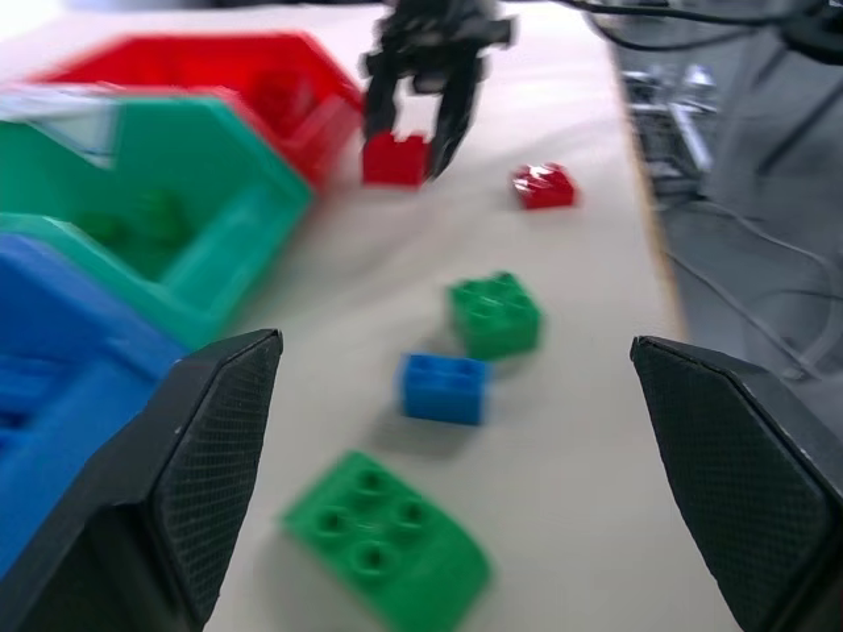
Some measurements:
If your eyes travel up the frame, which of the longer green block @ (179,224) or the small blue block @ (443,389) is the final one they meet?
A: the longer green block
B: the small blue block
A
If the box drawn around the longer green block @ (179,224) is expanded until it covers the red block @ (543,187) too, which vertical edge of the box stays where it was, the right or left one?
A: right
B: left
B
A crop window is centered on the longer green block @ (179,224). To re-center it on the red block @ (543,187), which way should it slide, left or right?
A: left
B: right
B
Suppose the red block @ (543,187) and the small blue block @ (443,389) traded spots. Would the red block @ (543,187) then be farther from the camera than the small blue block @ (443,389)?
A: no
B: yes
A
